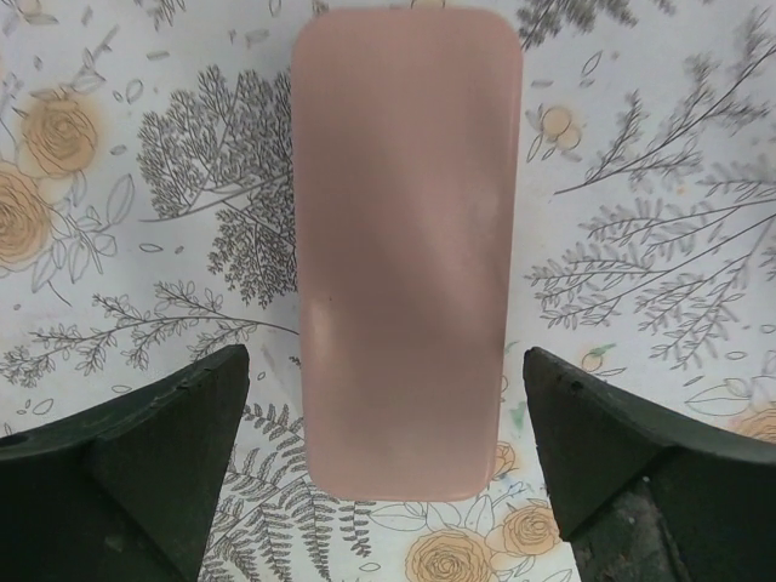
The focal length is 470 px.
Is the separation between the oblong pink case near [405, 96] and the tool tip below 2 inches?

no

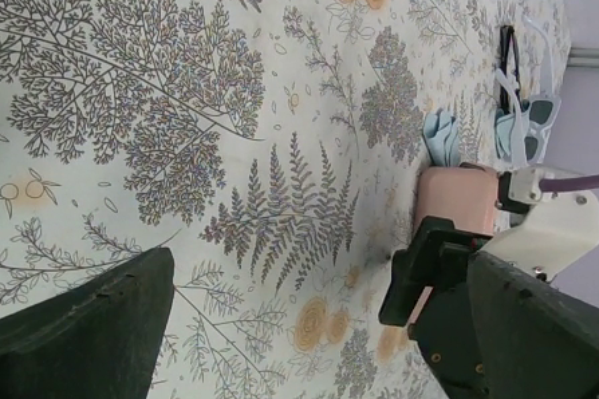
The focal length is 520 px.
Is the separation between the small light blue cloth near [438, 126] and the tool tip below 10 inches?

no

